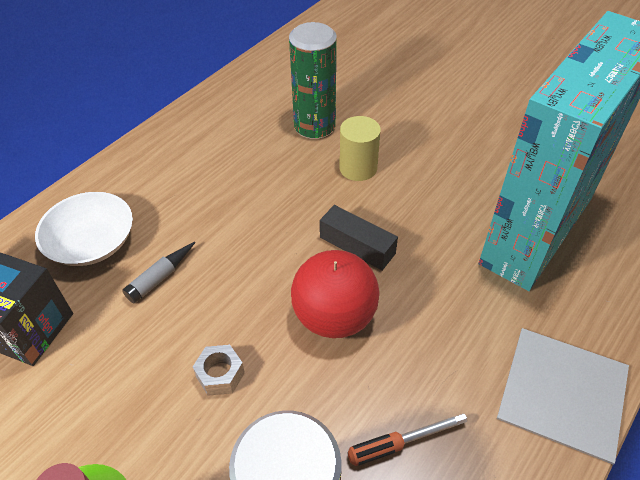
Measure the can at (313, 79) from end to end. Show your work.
Real size ≈ 13.8 cm
Endpoints: (313, 22), (313, 138)
Size in the image = 138 − 22 = 116 px
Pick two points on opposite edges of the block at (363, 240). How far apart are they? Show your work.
Real size ≈ 8.4 cm
Endpoints: (321, 219), (394, 255)
Size in the image = √((394 − 321)² + (255 − 219)²) = 81 px
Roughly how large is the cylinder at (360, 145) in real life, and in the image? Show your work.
Real size ≈ 7.3 cm
Endpoints: (360, 116), (360, 180)
Size in the image = 180 − 116 = 64 px
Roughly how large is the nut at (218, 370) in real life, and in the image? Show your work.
Real size ≈ 4.7 cm
Endpoints: (204, 348), (233, 391)
Size in the image = √((233 − 204)² + (391 − 348)²) = 52 px
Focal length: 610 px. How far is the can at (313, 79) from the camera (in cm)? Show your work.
Distance from the camera = focal length × real size ÷ size in the image = 610 × 13.8 ÷ 116 = 72.6 cm
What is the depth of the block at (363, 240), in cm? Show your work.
Distance from the camera = focal length × real size ÷ size in the image = 610 × 8.4 ÷ 81 = 63.3 cm
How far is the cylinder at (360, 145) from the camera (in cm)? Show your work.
Distance from the camera = focal length × real size ÷ size in the image = 610 × 7.3 ÷ 64 = 69.6 cm
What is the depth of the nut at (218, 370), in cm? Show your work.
Distance from the camera = focal length × real size ÷ size in the image = 610 × 4.7 ÷ 52 = 55.1 cm
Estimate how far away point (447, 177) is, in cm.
71.9
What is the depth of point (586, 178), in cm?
53.5
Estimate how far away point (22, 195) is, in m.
1.910
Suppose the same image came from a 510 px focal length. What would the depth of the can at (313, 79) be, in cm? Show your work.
Distance from the camera = focal length × real size ÷ size in the image = 510 × 13.8 ÷ 116 = 60.7 cm
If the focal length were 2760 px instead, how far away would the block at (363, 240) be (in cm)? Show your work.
Distance from the camera = focal length × real size ÷ size in the image = 2760 × 8.4 ÷ 81 = 286.2 cm
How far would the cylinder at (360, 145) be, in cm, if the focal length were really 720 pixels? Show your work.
Distance from the camera = focal length × real size ÷ size in the image = 720 × 7.3 ÷ 64 = 82.1 cm
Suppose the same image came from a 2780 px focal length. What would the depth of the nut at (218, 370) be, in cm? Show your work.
Distance from the camera = focal length × real size ÷ size in the image = 2780 × 4.7 ÷ 52 = 251.3 cm
